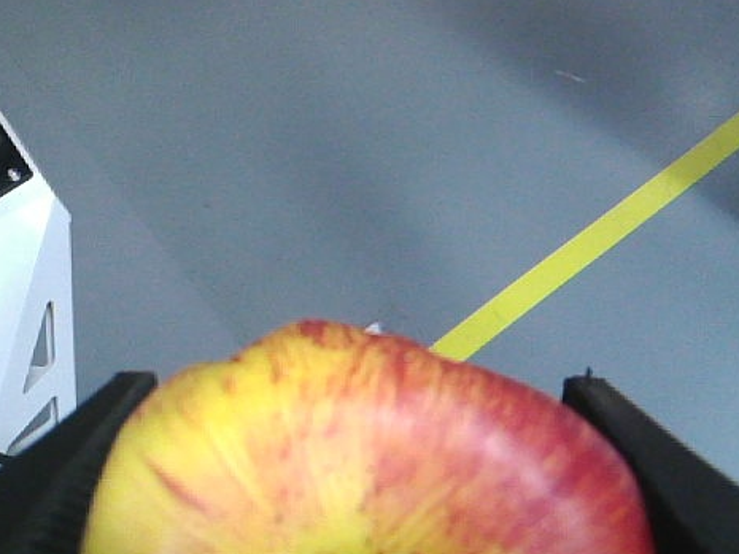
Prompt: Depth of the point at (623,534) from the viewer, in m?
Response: 0.09 metres

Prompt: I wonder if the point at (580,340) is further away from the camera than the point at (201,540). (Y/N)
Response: Y

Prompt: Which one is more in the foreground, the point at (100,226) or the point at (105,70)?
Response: the point at (100,226)

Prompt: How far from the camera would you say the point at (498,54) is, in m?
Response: 1.60 metres

